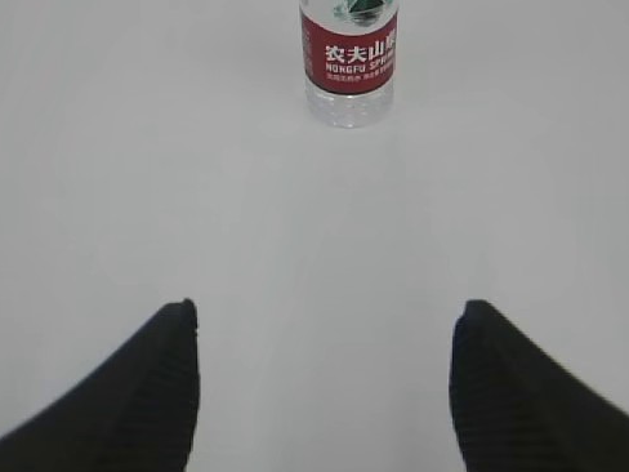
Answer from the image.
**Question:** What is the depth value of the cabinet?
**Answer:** I can't see the cabinet here.

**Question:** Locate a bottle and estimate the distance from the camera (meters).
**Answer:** column 349, row 21, 0.364m

